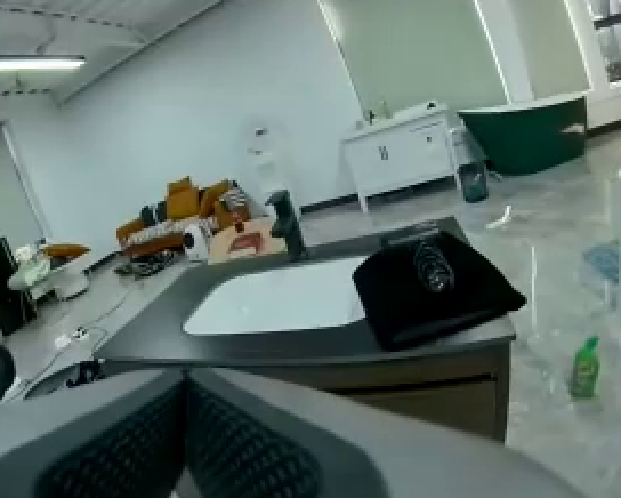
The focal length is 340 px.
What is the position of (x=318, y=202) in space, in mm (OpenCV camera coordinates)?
(106, -555, 4209)

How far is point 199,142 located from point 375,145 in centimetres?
218.1

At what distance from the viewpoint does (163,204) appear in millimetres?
4496

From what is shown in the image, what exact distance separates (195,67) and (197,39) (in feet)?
1.14

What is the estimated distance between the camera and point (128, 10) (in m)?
2.82

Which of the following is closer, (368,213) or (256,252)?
(256,252)

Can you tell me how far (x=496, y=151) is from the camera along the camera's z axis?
321.2 centimetres

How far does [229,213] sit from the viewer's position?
3.83 meters

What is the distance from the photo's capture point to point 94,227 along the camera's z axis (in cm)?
461.6

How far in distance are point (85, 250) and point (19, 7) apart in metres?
2.94

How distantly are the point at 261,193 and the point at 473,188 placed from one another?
2.37m

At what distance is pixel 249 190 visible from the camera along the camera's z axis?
14.033ft

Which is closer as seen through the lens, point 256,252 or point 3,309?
point 256,252

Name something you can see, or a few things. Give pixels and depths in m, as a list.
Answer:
- cloth bag (434, 286): 0.544 m

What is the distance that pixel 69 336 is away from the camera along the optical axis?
101.50 inches

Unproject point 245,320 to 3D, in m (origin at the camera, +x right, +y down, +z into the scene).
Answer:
(-0.161, 0.188, 0.886)

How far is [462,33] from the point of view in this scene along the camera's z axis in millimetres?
3324

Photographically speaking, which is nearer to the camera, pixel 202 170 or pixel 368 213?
pixel 368 213
